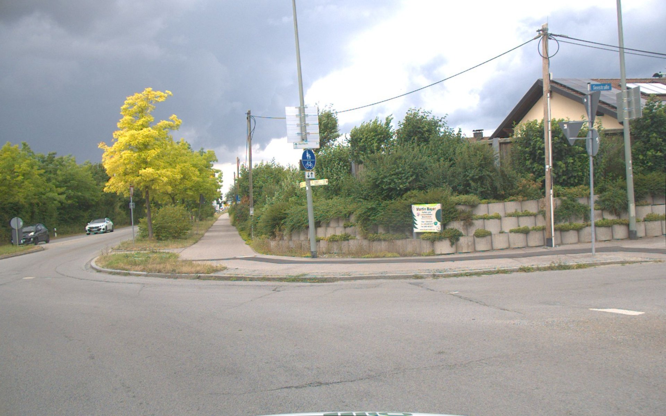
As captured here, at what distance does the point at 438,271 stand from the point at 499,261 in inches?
59.1

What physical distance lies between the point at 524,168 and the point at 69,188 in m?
57.0

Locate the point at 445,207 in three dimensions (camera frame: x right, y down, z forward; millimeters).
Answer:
(2859, 63, 14880)

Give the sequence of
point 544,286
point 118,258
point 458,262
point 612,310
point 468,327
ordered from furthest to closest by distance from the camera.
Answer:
point 118,258 → point 458,262 → point 544,286 → point 612,310 → point 468,327

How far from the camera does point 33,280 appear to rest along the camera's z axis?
1489 cm

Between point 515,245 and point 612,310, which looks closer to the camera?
point 612,310

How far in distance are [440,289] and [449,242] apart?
510cm

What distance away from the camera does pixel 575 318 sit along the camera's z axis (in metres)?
6.88

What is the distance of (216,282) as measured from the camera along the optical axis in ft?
42.1

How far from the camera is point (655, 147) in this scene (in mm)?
16168

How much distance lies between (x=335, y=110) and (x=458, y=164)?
8.77m

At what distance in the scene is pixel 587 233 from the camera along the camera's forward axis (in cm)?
1435

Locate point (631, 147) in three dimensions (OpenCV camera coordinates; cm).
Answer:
(784, -146, 1497)

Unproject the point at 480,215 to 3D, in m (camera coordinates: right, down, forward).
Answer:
(3.76, 0.28, 14.85)

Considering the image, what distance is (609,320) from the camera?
6.68 metres

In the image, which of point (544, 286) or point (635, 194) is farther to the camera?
point (635, 194)

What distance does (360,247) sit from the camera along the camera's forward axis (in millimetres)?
16922

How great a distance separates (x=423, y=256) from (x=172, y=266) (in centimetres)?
671

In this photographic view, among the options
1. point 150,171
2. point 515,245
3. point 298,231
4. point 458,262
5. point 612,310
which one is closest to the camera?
point 612,310

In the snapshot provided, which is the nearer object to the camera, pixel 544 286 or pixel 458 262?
pixel 544 286

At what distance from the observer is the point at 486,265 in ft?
38.9

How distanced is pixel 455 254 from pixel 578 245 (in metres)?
3.13

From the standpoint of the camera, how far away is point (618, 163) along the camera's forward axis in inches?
641
